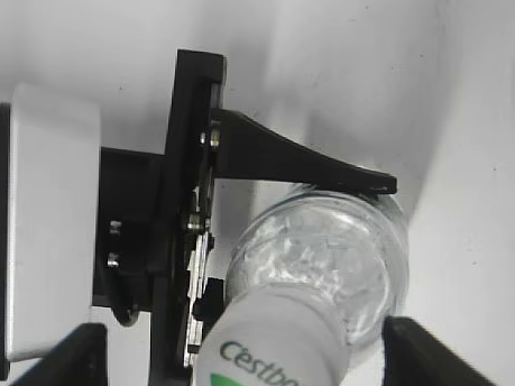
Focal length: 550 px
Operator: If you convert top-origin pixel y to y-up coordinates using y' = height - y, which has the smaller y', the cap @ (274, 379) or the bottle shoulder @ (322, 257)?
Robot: the cap
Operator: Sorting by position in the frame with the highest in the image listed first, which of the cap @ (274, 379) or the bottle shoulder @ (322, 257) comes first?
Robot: the bottle shoulder
